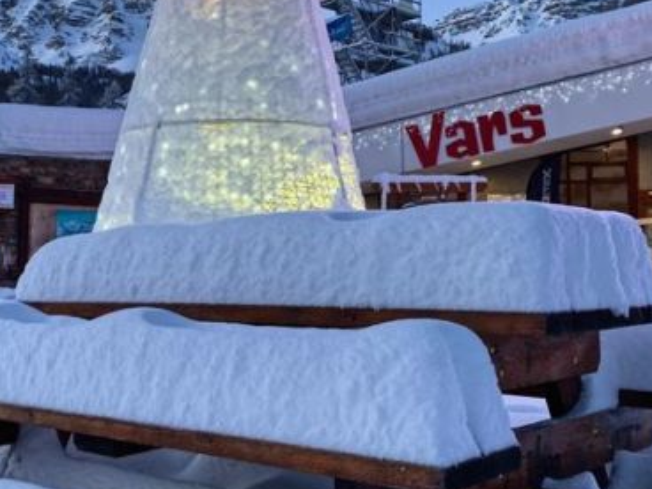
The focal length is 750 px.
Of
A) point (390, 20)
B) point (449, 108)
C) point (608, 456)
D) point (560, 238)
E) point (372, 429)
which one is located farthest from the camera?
point (390, 20)

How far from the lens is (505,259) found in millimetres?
1954

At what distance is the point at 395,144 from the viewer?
49.3 ft

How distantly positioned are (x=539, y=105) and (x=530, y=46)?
102 centimetres

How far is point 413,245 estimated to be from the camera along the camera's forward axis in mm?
2126

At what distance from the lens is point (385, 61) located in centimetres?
3491

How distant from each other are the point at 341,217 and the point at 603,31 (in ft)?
40.9

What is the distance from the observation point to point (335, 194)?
152 inches

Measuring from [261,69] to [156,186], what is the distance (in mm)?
784

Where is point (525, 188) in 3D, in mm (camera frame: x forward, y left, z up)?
(15700, -3948, 1100)

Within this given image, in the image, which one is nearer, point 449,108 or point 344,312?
point 344,312

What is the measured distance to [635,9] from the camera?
13.3 m

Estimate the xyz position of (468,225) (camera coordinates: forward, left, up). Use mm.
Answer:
(2036, -370, 47)

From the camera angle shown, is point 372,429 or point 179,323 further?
point 179,323

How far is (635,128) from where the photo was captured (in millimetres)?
14346

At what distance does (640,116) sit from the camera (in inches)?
530

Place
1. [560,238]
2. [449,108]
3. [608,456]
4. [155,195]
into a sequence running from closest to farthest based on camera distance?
[560,238]
[608,456]
[155,195]
[449,108]

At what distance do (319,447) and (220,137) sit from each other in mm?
2307

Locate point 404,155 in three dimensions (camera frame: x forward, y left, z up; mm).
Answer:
(14957, -1496, 1723)

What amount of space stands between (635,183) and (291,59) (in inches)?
497

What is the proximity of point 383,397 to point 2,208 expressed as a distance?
593 inches

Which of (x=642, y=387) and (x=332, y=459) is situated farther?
(x=642, y=387)

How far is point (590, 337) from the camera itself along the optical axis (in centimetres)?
245
